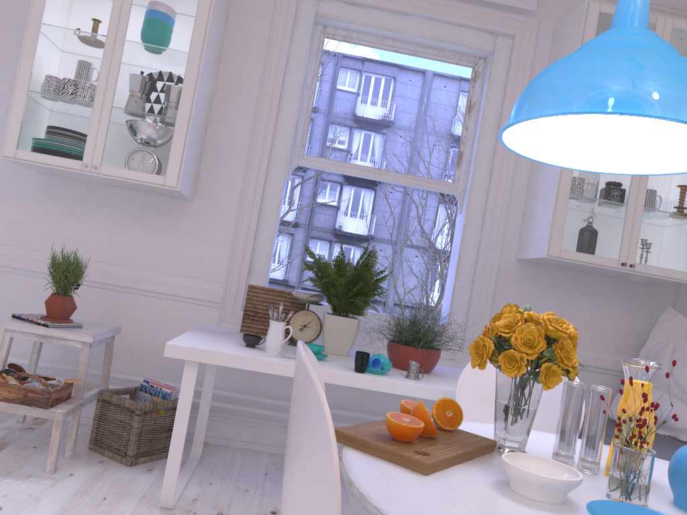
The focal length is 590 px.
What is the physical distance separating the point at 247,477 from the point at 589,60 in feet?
7.22

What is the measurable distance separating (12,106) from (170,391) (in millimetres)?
1504

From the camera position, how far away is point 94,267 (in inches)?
123

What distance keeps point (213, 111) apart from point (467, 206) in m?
1.48

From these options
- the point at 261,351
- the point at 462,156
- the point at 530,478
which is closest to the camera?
the point at 530,478

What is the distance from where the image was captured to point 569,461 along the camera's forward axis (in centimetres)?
132

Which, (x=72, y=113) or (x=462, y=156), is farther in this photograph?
(x=462, y=156)

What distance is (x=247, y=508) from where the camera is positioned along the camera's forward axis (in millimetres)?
2353

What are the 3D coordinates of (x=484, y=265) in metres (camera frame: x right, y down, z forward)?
(0.78, 0.05, 3.29)

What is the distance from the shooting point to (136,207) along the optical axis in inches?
125

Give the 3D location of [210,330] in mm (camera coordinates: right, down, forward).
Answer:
(-609, 338, 2737)

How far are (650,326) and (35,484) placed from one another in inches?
123

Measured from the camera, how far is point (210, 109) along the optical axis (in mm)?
3204

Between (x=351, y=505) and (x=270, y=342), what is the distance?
1307 mm

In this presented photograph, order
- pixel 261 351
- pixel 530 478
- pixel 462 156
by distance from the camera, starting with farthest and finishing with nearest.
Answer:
pixel 462 156 > pixel 261 351 > pixel 530 478

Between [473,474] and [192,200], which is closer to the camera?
[473,474]

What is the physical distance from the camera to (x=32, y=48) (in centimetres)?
276

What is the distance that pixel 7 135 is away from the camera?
2.74m

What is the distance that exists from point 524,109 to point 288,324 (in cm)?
161

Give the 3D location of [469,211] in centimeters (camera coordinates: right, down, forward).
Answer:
(71, -26, 333)

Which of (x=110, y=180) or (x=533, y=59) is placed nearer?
(x=110, y=180)

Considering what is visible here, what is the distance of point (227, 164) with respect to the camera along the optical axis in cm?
320

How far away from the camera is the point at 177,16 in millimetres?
2809
